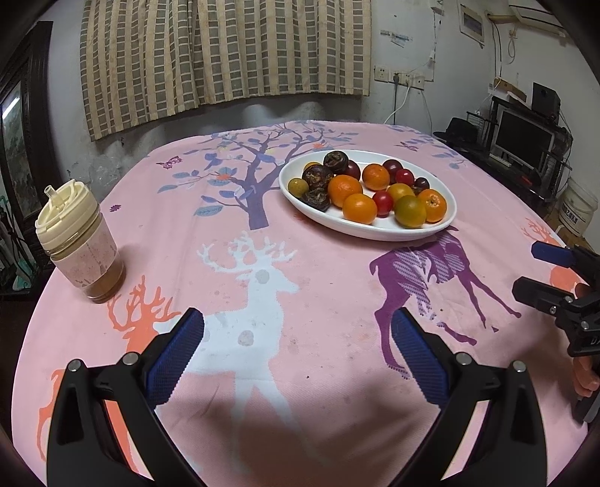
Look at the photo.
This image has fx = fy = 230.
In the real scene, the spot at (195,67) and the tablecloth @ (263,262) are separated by 0.936 meters, point to point.
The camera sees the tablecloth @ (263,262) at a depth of 0.232 meters.
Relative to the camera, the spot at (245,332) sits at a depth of 0.174 meters.
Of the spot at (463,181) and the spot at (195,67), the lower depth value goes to the spot at (463,181).
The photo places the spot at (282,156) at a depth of 0.454 meters.
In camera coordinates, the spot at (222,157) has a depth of 0.460 meters.
